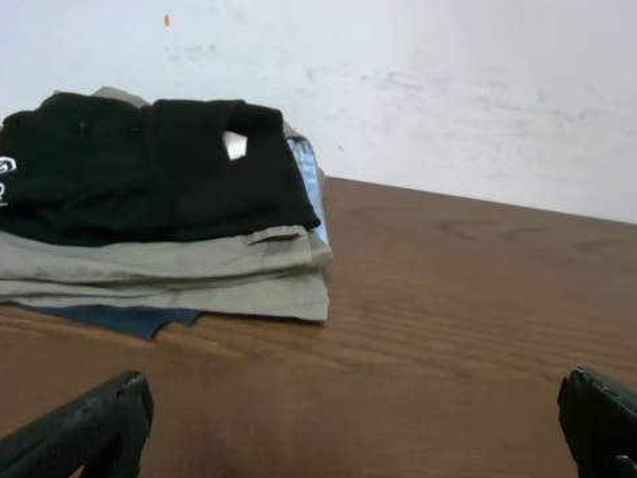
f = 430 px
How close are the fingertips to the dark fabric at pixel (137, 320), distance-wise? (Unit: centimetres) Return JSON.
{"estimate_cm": 27.4}

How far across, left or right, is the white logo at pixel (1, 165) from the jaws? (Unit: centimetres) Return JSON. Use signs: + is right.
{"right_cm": -24.3}

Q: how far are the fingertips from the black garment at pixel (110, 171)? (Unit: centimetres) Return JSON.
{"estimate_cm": 30.1}

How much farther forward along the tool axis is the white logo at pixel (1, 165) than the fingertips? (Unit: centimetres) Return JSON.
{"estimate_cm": 21.3}

